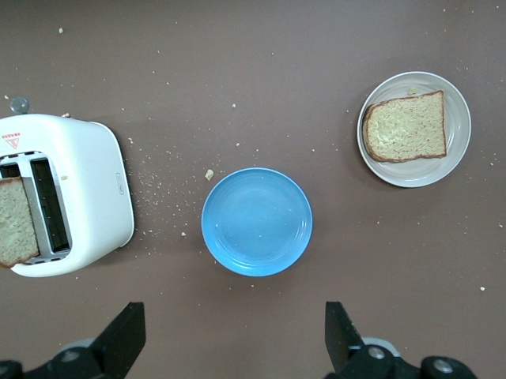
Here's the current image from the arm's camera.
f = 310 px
> If this image were spun half a turn, would the gripper appear left of the white toaster?
Yes.
> If I nudge the white toaster horizontally to decrease its separation from the gripper, does it move right or left?
Right.
